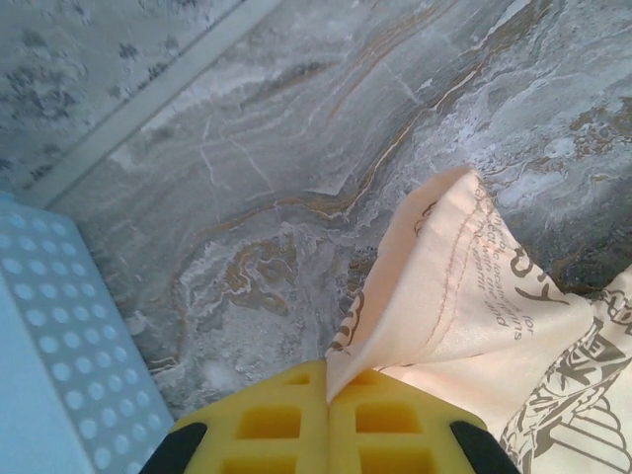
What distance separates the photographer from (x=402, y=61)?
0.245 meters

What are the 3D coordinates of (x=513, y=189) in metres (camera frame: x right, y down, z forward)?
(0.114, -0.029, 0.228)

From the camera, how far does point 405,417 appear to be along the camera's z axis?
0.069 metres

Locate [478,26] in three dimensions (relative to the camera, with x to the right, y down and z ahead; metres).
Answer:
(0.099, -0.133, 0.240)

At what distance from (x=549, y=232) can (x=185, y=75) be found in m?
0.253

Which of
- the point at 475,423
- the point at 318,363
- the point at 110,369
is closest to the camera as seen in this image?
the point at 475,423

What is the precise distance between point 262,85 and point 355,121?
0.067 metres

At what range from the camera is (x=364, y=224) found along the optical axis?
0.237 meters

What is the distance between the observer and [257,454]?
0.058 metres

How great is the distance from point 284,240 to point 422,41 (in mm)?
153

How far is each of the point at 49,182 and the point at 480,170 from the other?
0.288 m

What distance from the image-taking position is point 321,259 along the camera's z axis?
0.783 feet

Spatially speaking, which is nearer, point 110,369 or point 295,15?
point 110,369

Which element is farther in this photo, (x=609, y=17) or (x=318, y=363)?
(x=609, y=17)

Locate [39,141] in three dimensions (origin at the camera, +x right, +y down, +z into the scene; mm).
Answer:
(-193, -66, 263)

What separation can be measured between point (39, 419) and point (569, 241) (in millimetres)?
278

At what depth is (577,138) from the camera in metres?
0.226

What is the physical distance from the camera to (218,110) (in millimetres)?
258

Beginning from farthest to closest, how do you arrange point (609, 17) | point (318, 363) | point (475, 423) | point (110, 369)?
point (609, 17) > point (110, 369) > point (318, 363) > point (475, 423)

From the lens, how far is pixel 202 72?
262 mm

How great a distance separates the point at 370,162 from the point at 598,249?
140mm

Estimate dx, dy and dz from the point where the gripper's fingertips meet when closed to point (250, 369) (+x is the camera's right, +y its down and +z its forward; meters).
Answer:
(-0.045, 0.046, 0.145)

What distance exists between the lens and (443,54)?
0.241m

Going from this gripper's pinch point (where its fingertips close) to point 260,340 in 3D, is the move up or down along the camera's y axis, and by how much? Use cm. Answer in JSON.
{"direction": "down", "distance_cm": 2.8}

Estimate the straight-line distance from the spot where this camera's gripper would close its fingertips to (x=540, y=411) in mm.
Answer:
143

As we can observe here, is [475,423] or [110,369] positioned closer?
[475,423]

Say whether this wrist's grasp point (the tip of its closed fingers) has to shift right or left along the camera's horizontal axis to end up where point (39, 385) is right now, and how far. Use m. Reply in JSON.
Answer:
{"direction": "left", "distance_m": 0.123}
